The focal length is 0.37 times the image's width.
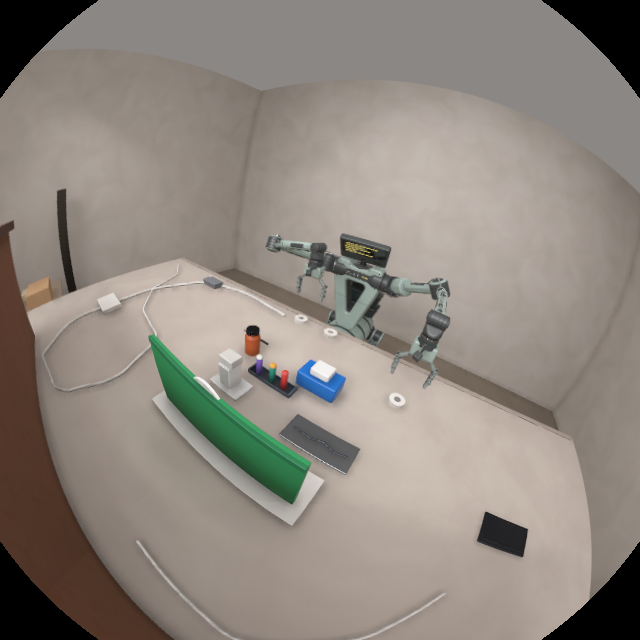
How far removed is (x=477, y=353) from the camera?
224.1cm

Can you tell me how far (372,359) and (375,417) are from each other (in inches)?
12.80

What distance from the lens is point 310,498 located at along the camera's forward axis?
44.3 centimetres

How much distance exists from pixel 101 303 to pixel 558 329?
385.9 cm

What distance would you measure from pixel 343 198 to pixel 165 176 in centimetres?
213.9

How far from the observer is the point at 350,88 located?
1777 millimetres

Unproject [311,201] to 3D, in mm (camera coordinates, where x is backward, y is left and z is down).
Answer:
(-2617, 104, -1448)

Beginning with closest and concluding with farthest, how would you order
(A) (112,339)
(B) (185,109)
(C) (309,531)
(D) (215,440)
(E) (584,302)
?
(C) (309,531) < (D) (215,440) < (A) (112,339) < (E) (584,302) < (B) (185,109)

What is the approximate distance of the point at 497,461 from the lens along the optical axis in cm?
57.2

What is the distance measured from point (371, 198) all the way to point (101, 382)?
2.655m

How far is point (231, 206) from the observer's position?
306.2 centimetres

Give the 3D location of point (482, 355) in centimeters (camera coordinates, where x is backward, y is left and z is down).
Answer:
(-221.4, -185.7, 40.6)

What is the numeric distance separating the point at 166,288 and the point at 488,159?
293.1 cm

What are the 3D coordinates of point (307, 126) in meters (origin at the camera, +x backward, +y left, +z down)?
(-2.227, 0.156, -2.415)

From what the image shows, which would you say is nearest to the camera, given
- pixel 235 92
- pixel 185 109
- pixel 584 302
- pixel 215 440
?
pixel 215 440

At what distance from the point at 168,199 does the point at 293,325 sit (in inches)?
97.20

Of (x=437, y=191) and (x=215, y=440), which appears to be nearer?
(x=215, y=440)

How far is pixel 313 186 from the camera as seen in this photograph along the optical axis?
8.291 ft

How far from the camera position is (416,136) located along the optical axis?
1.747 m

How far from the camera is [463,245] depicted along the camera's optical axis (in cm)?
196.8

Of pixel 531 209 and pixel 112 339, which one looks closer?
pixel 112 339

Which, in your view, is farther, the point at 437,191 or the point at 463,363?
the point at 463,363

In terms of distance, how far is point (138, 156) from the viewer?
1.529m
